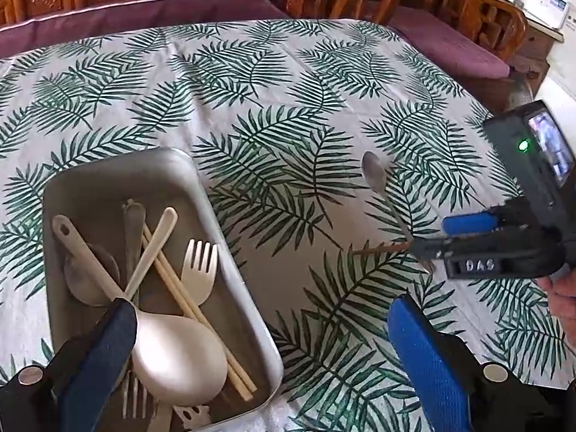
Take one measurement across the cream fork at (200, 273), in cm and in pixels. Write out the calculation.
True size ~ 2.6 cm
Edges: (181, 269), (215, 277)
Size in the image = sqrt((215 - 181)**2 + (277 - 269)**2) = 35 px
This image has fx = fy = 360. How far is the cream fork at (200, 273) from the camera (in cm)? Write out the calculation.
Distance from the camera = focal length * true size / size in the image = 360 * 2.6 / 35 = 26.7 cm
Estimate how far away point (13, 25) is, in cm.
85.2
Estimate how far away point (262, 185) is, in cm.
34.1
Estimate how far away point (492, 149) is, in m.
0.447
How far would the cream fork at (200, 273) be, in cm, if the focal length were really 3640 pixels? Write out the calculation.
Distance from the camera = focal length * true size / size in the image = 3640 * 2.6 / 35 = 270.4 cm
